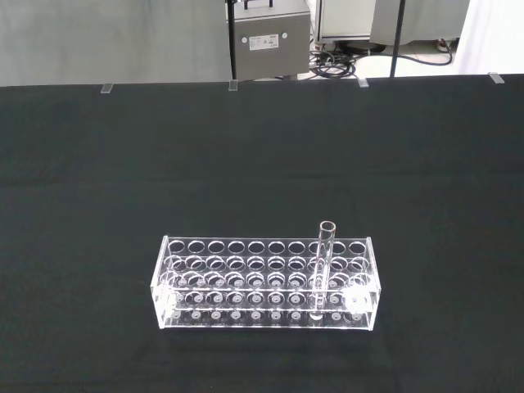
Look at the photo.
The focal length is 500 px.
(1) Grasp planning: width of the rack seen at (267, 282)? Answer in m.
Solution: 0.104m
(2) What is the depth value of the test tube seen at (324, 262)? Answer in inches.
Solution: 21.2in
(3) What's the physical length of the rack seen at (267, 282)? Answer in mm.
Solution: 245mm
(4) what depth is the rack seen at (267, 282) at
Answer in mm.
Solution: 565mm
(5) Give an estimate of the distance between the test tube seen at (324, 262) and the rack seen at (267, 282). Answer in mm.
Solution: 72mm
